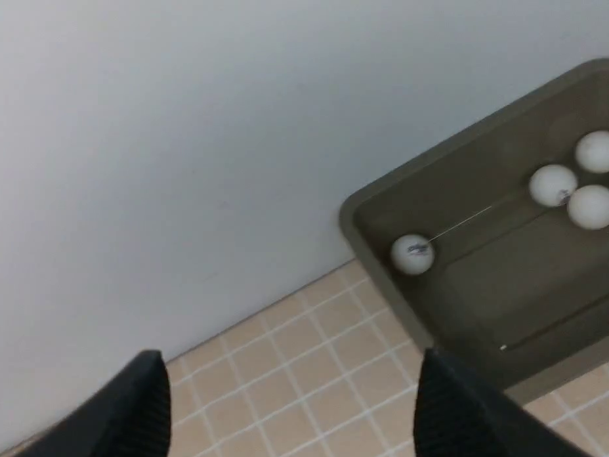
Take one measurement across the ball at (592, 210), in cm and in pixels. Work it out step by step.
Physical span ≈ 4.0 cm
Edges: (592, 184), (592, 229)
Span in the image = 229 − 184 = 45 px
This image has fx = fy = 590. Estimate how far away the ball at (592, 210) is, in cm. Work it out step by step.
Depth = focal length × physical span ÷ span in the image = 590 × 4.0 ÷ 45 = 52.4 cm
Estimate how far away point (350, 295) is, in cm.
59.5
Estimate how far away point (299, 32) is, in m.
0.393
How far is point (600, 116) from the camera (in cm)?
56.0
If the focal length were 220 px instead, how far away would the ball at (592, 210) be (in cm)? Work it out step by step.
Depth = focal length × physical span ÷ span in the image = 220 × 4.0 ÷ 45 = 19.6 cm
